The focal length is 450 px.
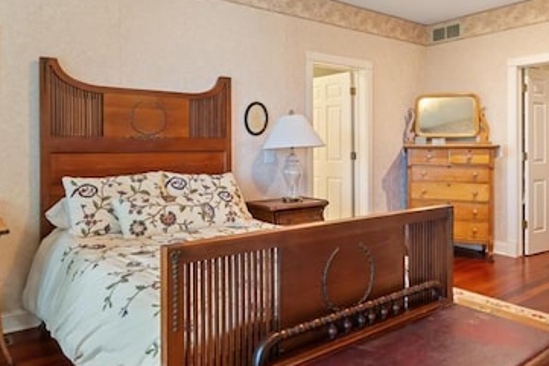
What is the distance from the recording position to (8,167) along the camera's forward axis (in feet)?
8.99

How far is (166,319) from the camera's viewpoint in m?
1.39

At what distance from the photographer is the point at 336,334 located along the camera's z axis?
175 centimetres

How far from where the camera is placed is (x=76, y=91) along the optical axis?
9.66 ft

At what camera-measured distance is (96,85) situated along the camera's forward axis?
304cm

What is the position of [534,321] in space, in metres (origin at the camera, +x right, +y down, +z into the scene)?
(1.74, 0.92, 3.25)

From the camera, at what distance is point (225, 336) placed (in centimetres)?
155

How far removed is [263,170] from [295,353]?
8.37ft

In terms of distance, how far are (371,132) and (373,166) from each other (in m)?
0.37

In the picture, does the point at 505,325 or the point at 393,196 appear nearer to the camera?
the point at 505,325

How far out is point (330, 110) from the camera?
5307 millimetres

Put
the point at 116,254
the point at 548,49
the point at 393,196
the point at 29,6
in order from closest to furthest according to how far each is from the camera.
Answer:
the point at 116,254 < the point at 29,6 < the point at 548,49 < the point at 393,196

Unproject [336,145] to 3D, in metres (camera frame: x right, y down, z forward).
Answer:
(0.71, -0.46, 5.26)

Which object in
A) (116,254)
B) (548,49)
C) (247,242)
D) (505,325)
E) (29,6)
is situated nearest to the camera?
(247,242)

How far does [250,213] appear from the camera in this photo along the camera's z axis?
3.67m

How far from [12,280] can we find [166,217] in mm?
1073

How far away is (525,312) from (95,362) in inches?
117

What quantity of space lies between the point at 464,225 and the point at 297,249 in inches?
149

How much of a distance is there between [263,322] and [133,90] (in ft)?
7.28

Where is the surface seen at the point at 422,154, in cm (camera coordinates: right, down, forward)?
(163, -34, 513)

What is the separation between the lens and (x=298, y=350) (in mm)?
1666

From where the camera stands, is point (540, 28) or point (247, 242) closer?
point (247, 242)

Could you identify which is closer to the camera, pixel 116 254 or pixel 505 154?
pixel 116 254
